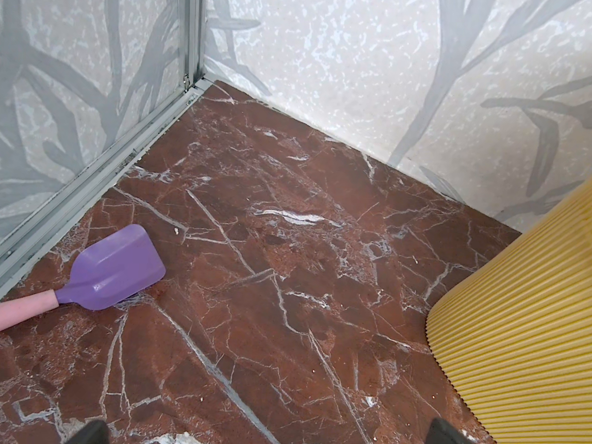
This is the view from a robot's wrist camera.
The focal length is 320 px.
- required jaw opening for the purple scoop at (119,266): 66 mm
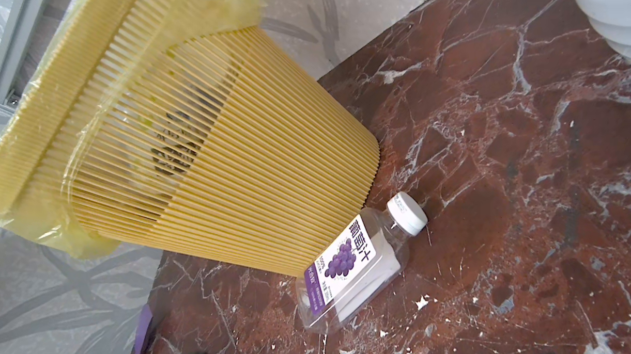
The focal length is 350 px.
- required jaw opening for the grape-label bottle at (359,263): 67 mm
